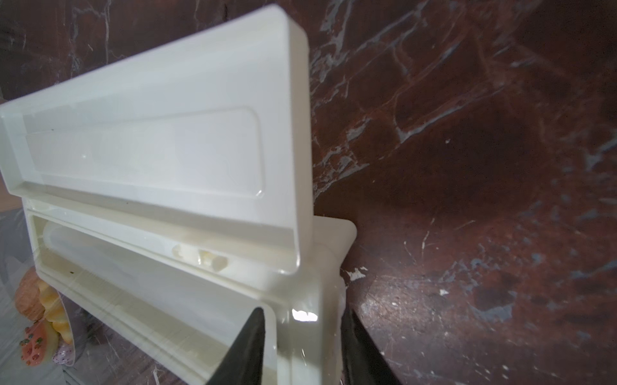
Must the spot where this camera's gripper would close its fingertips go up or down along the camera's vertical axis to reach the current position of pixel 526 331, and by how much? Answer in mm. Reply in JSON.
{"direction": "down", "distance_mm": 18}

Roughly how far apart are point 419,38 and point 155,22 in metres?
0.234

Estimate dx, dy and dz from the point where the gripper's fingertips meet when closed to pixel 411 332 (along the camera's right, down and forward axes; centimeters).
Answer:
(7.2, 3.4, 4.7)

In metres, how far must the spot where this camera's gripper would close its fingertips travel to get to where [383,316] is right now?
0.083

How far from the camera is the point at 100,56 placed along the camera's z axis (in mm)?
260

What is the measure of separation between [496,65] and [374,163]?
0.231ft

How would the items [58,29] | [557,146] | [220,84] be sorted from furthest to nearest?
[58,29]
[557,146]
[220,84]

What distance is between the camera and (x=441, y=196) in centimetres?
12.3

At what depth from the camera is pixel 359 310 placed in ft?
0.513

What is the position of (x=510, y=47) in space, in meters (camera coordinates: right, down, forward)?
(0.098, -0.064, 0.101)

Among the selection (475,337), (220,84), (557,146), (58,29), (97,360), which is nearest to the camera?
(220,84)

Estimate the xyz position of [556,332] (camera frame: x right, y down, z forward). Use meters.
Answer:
(0.129, 0.066, 0.110)

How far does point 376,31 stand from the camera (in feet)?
0.411

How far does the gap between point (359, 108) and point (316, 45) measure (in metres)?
0.049

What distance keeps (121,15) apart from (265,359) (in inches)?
12.96

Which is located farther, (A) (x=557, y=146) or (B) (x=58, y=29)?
(B) (x=58, y=29)

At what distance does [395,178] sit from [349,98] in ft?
0.180

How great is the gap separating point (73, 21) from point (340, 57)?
1.203 ft

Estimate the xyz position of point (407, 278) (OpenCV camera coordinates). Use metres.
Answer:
(0.068, 0.050, 0.138)

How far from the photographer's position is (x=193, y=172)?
91 mm

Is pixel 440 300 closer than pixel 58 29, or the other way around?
pixel 440 300

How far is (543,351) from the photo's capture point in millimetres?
113

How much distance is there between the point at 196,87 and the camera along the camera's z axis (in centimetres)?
7.4

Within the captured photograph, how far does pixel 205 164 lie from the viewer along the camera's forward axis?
8.9 cm

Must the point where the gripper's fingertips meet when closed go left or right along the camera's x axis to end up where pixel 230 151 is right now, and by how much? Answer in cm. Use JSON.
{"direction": "left", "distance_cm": 2.7}

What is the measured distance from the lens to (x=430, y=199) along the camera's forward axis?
4.95 inches
